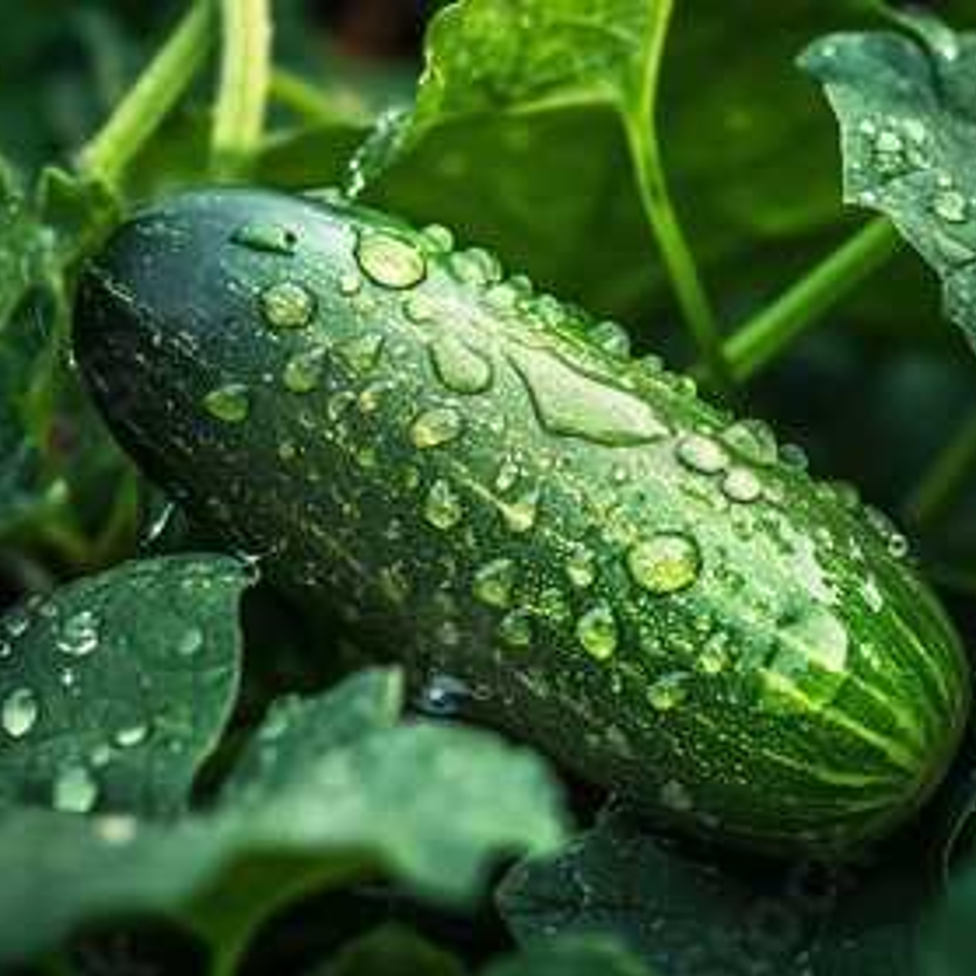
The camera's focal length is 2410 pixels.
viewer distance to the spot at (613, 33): 340 millimeters.
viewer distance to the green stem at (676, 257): 347 millimeters.
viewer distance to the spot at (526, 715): 292 millimeters.
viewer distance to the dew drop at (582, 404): 292 millimeters.
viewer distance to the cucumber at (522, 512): 286 millimeters.
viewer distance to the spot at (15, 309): 341 millimeters.
